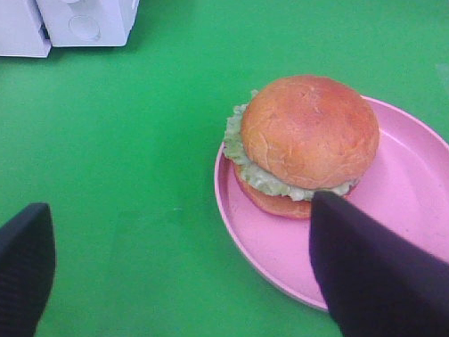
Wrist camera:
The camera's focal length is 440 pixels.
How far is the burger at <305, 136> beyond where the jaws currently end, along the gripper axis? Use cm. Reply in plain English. Along where the gripper points, the separation between its tips and the burger at <305, 136> is 19.6 cm.
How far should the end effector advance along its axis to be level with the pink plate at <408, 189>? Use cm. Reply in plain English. The forward offset of the pink plate at <408, 189> from the gripper's fingertips along the gripper's axis is 23.7 cm.
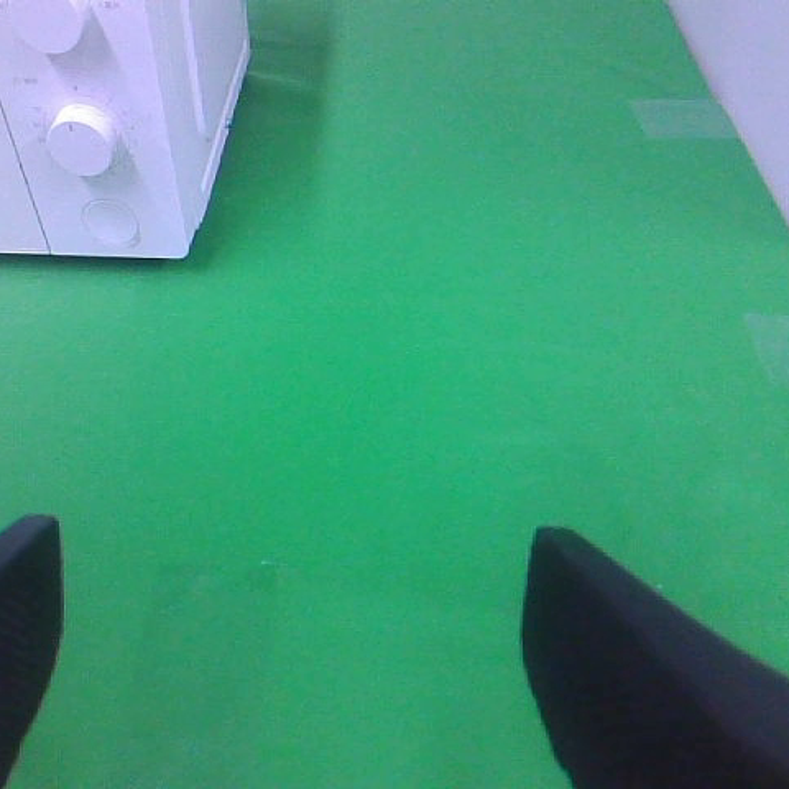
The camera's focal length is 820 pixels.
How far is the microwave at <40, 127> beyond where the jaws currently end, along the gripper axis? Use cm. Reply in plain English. Along where the gripper points, the separation between its tips and the microwave at <40, 127> is 38.4 cm.
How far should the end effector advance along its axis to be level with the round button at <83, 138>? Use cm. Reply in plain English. The forward offset of the round button at <83, 138> from the gripper's fingertips along the gripper's axis is 36.6 cm.
